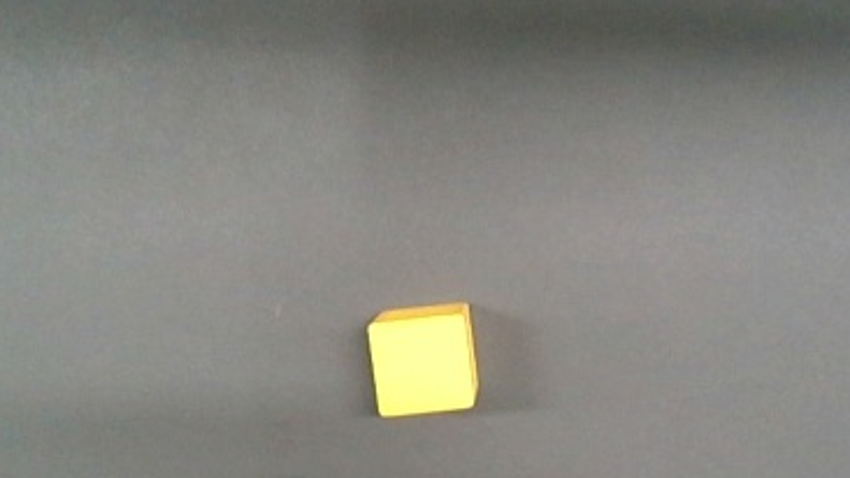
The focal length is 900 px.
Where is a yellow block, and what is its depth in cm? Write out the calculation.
Pixel: (423, 356)
Edge pixels: (417, 307), (428, 410)
Size in pixels = √((428 − 417)² + (410 − 307)²) = 104 px
True size ≈ 5.5 cm
Distance = focal length × true size ÷ size in pixels = 900 × 5.5 ÷ 104 = 47.6 cm
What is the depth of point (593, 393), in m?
0.517
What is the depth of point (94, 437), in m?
0.527
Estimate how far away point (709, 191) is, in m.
0.497
